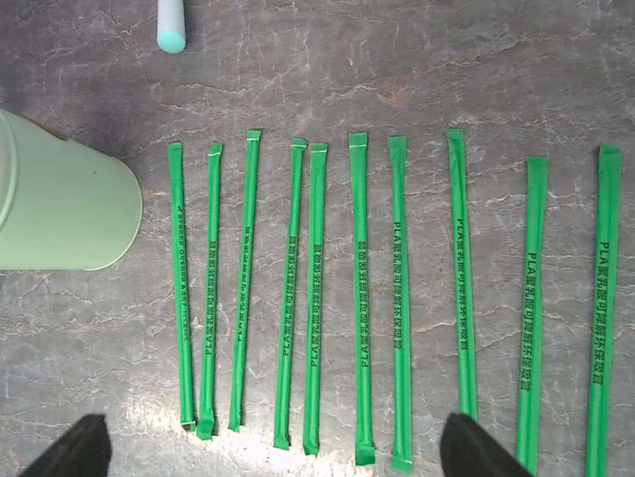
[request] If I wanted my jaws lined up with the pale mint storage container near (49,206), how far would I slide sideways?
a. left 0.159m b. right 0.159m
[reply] a
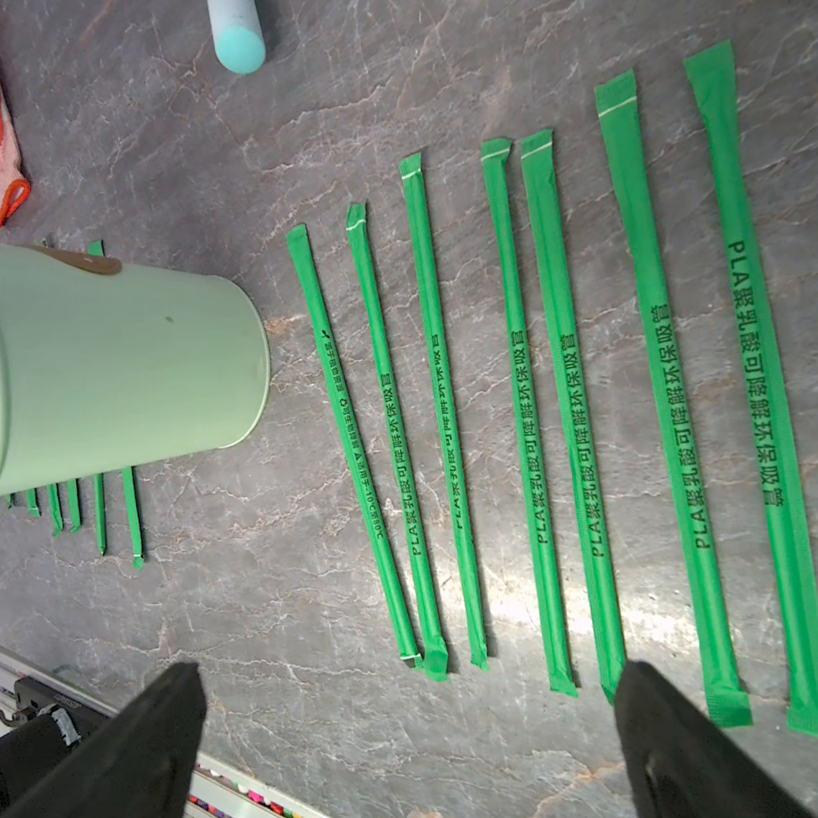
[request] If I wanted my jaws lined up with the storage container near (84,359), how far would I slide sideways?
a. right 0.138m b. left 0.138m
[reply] b
